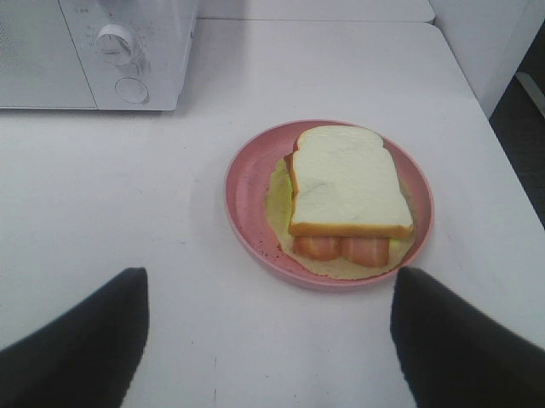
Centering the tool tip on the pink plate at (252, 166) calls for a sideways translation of 1.5 centimeters to the left.
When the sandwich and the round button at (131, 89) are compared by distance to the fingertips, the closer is the sandwich.
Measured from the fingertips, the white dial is 38.3 centimeters away.
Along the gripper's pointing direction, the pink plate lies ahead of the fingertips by 34.4 centimeters.
